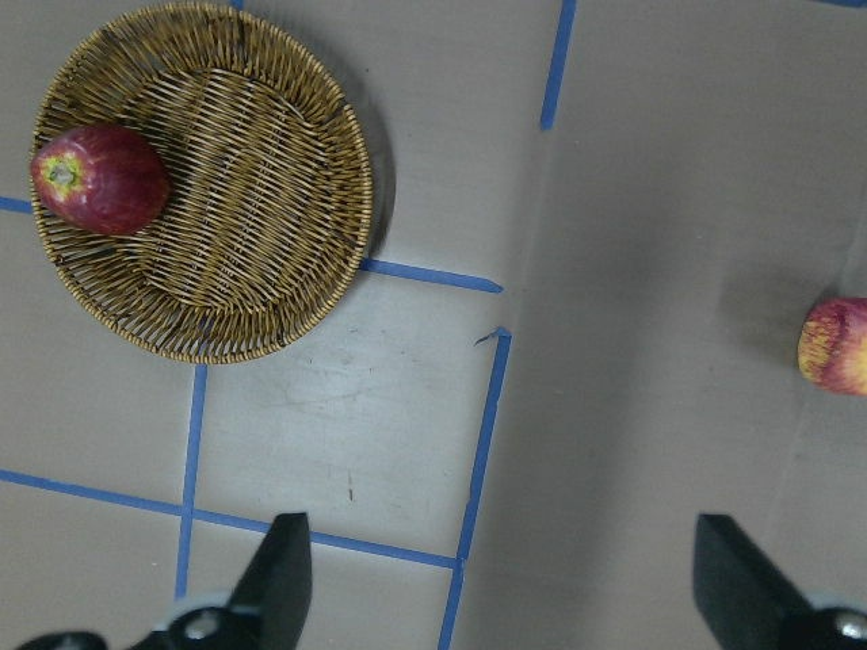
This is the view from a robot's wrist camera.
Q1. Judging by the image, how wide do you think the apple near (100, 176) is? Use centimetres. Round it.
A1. 8 cm

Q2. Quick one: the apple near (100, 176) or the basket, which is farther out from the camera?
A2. the basket

